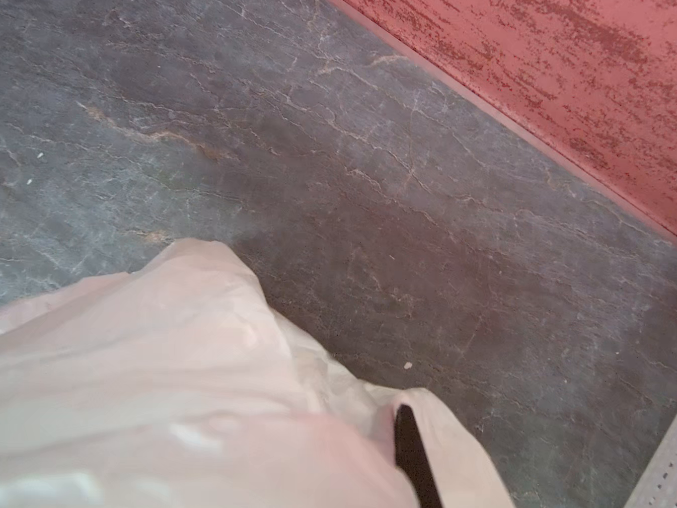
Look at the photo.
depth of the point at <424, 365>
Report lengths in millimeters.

314 millimeters

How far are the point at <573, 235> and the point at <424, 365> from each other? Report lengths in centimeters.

21.3 centimeters

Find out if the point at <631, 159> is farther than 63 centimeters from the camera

No

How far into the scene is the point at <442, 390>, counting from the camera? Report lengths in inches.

12.1 inches

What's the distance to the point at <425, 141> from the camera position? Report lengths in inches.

15.2 inches

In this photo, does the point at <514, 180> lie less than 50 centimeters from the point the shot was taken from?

Yes

